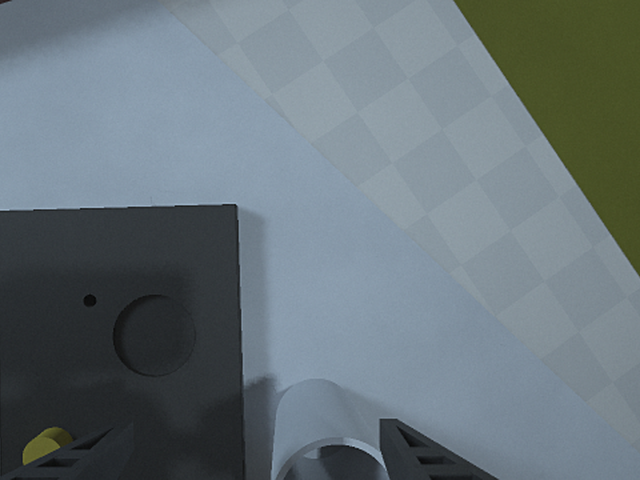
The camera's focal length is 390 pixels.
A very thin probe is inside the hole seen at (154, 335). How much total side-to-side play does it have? 41 mm
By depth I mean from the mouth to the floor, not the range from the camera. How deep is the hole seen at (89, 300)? 5 mm
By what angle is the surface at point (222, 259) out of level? 0°
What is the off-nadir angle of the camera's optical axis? 7°
